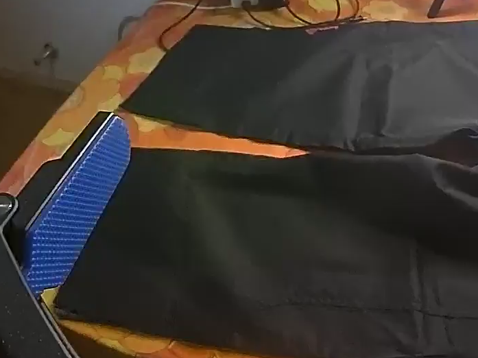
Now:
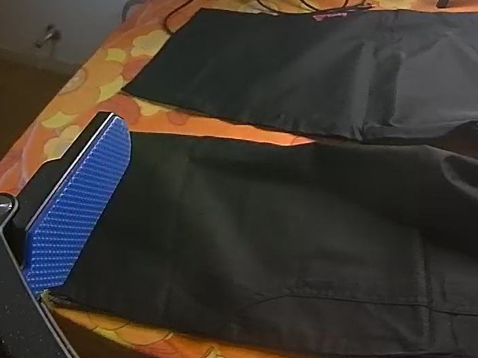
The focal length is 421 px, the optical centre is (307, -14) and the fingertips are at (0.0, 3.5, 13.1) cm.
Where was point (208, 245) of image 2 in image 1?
[210, 260]
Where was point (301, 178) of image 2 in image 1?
[298, 190]
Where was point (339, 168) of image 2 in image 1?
[336, 179]
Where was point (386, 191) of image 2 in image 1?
[383, 203]
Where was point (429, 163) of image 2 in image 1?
[421, 172]
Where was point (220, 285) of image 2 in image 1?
[222, 295]
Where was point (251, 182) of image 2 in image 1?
[249, 195]
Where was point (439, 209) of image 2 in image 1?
[435, 218]
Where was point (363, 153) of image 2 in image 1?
[358, 164]
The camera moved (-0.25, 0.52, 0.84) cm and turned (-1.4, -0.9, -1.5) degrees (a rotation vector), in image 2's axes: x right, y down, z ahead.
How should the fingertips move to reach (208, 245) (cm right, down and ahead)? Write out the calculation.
Same point in image 1: (210, 260)
Lens distortion: too large to triangulate
Estimated depth ≈ 25.3 cm
Right of the camera ≈ -7.1 cm
Down from the camera ≈ 18.5 cm
Offset = (right, down, depth) − fingertips = (-7.1, 18.5, 25.3) − (0.0, 3.5, 13.1) = (-7.1, 15.0, 12.2) cm
Between the fingers? no
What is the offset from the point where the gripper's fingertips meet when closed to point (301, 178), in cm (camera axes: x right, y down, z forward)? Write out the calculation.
Same point in image 1: (298, 190)
Lens distortion: too large to triangulate
Estimated depth ≈ 30.7 cm
Right of the camera ≈ -0.5 cm
Down from the camera ≈ 15.2 cm
Offset = (right, down, depth) − fingertips = (-0.5, 15.2, 30.7) − (0.0, 3.5, 13.1) = (-0.5, 11.7, 17.6) cm
Between the fingers? no
